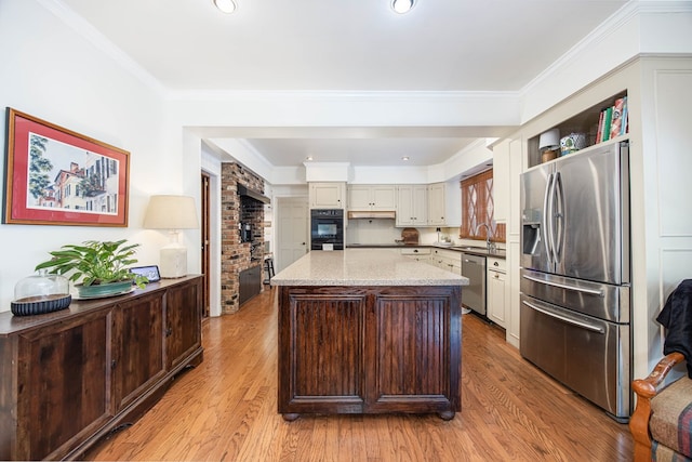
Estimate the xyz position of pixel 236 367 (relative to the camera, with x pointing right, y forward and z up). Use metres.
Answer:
(-0.96, 2.45, -1.19)

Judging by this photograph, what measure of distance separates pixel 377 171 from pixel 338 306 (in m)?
4.49

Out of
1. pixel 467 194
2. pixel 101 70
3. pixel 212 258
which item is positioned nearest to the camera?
pixel 101 70

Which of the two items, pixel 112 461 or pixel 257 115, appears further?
pixel 257 115

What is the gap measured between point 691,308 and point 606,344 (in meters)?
0.50

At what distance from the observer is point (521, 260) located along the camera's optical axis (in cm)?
258

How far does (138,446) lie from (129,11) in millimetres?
2547

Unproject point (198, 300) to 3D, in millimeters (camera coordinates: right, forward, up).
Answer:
(-1292, 2457, -606)

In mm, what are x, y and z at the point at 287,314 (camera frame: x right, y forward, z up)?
(-359, 1712, -508)

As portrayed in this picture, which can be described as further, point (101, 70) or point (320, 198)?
point (320, 198)

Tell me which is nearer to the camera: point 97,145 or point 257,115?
point 97,145

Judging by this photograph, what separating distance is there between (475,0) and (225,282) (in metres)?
4.04

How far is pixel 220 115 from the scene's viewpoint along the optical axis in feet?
8.82

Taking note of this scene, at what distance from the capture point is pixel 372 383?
1.71 m

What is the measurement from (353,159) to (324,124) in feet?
8.40

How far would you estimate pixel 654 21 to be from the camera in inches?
65.4

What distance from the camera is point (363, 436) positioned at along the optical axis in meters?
1.60

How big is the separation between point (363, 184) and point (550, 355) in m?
4.28

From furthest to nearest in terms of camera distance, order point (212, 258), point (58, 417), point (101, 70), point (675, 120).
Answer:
point (212, 258), point (101, 70), point (675, 120), point (58, 417)

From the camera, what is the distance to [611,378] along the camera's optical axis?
1.75 meters

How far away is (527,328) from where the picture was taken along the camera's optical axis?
250cm

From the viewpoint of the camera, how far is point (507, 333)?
302cm

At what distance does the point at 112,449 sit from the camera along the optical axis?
59.2 inches
